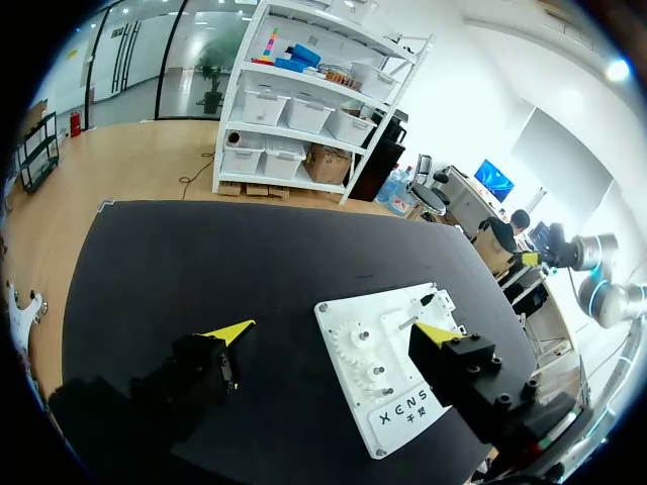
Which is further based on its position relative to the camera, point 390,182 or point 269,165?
point 390,182

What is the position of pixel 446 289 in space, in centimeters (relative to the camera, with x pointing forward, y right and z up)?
(47.8, 28.6, -10.8)

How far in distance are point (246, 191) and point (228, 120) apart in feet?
1.86

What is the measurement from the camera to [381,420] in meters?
0.20

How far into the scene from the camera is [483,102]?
179.3 cm

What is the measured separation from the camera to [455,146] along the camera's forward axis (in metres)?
2.29

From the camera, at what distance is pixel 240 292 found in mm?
264

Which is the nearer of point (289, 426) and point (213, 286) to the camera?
point (289, 426)

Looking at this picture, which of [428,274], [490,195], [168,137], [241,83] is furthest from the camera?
[490,195]

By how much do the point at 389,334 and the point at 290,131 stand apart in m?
1.28

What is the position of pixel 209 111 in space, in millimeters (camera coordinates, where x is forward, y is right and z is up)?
(1773, -1416, 1554)

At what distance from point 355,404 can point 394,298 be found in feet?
0.68

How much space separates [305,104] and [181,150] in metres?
1.23

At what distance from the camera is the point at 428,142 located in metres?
2.21

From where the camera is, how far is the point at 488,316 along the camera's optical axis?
1.603ft

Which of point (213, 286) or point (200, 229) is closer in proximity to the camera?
point (213, 286)

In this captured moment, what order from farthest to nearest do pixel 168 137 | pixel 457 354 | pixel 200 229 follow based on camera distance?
pixel 168 137 → pixel 200 229 → pixel 457 354

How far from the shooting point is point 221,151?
3.721 ft

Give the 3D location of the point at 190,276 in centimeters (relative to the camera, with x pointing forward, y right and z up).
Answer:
(24.1, -19.4, -4.0)

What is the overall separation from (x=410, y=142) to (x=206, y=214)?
8.048 feet

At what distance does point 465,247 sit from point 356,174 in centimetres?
113.3

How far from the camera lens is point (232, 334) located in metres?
0.08

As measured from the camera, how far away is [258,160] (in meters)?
1.28
